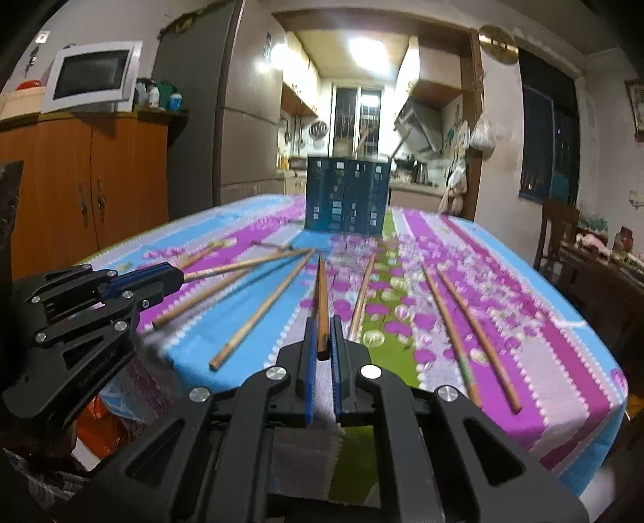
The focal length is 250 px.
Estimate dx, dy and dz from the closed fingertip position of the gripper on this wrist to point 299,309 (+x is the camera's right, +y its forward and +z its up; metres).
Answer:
(-0.023, 0.090, -0.003)

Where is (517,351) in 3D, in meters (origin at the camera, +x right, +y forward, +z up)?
(0.175, 0.162, -0.077)

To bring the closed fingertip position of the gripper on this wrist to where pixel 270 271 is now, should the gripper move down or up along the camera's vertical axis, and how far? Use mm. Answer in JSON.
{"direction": "up", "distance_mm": 30}

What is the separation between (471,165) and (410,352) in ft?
5.48

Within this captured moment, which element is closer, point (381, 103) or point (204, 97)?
point (204, 97)

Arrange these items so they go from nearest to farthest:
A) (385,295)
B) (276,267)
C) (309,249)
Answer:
1. (385,295)
2. (276,267)
3. (309,249)

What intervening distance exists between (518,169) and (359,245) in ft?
5.51

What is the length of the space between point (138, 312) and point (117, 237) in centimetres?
89.8

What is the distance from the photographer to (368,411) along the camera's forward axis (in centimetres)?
6.7

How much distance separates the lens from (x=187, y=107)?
0.85 m

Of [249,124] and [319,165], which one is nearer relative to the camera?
[319,165]

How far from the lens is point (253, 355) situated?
160 millimetres

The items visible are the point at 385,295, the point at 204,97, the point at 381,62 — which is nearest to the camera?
the point at 385,295

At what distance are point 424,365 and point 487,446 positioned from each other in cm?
11.9

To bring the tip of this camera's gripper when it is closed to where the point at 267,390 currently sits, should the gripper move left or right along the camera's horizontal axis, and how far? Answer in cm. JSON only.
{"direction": "left", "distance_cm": 1.9}

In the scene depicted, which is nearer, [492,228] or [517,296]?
[517,296]

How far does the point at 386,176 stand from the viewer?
0.40 metres

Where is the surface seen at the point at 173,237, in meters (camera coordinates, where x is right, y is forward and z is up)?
(-0.275, 0.389, 0.052)

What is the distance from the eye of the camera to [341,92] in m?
3.13

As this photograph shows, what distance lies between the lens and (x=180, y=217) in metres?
1.05

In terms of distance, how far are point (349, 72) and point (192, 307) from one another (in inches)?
147.27

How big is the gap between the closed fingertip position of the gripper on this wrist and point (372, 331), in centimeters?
7.8

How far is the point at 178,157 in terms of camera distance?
94.9 centimetres

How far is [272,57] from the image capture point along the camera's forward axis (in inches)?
39.44

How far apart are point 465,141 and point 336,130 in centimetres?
253.6

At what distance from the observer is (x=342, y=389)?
0.07m

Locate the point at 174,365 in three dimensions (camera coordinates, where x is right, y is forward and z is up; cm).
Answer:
(-10.6, 14.0, -7.0)
